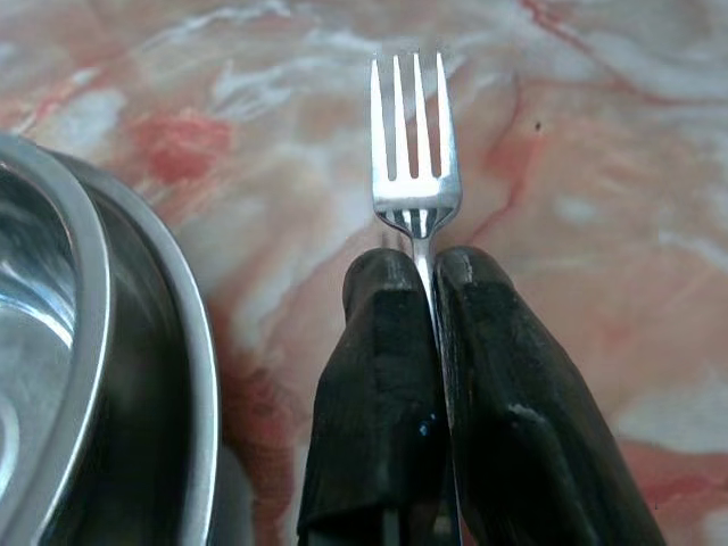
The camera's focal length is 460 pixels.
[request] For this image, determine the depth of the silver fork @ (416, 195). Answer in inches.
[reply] 5.1 in
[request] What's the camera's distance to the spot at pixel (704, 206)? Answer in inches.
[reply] 5.7 in
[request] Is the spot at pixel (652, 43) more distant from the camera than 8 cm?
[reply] Yes
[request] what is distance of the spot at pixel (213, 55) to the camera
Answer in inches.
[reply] 8.8 in
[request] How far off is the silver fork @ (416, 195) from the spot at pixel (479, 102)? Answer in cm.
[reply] 7.7 cm
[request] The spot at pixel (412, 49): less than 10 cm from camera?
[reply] No
